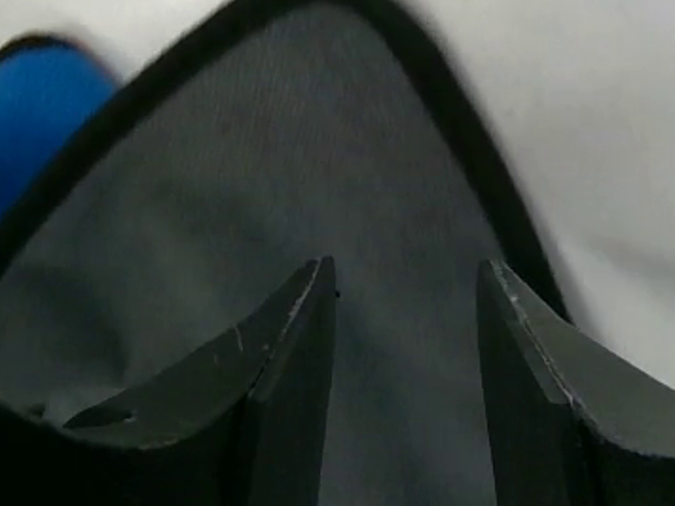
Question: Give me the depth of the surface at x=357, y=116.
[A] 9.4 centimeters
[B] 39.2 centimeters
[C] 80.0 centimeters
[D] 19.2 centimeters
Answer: D

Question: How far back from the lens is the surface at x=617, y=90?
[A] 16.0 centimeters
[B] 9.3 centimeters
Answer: A

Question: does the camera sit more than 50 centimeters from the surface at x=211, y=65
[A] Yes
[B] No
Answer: B

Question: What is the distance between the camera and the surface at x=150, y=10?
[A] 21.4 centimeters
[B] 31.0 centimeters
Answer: A

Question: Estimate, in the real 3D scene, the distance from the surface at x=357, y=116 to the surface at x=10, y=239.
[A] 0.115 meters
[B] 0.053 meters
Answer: A

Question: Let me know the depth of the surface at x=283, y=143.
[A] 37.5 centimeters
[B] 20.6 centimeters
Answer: B

